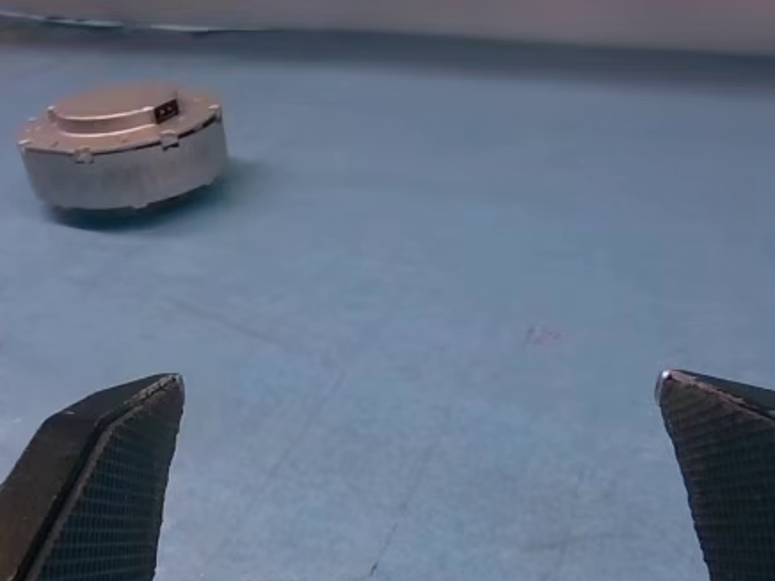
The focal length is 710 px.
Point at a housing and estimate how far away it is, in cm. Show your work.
Position in the image: (123, 153)
Edges: (24, 163), (224, 133)
Apparent size = sqrt((224 - 24)^2 + (163 - 133)^2) = 202 px
Actual size ≈ 9.3 cm
Distance = focal length * actual size / apparent size = 710 * 9.3 / 202 = 32.7 cm
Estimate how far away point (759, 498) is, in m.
0.079
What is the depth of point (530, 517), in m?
0.171
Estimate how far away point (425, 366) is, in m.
0.223
